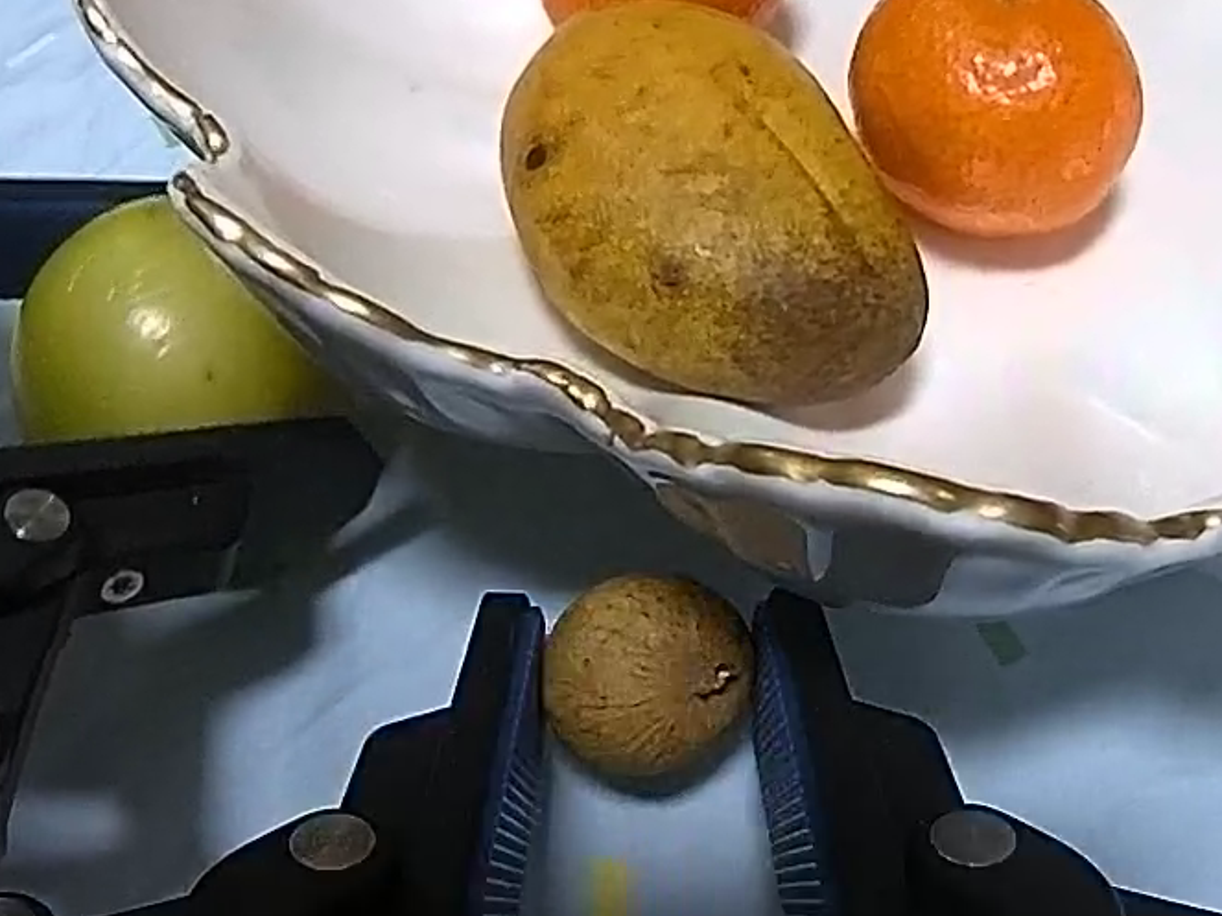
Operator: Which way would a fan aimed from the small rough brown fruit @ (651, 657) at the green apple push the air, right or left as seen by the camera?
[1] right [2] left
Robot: 2
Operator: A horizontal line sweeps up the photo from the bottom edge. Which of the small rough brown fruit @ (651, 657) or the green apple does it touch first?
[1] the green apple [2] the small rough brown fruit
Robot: 2
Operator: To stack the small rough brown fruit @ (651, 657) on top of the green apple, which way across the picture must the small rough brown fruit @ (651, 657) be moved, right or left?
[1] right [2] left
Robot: 2
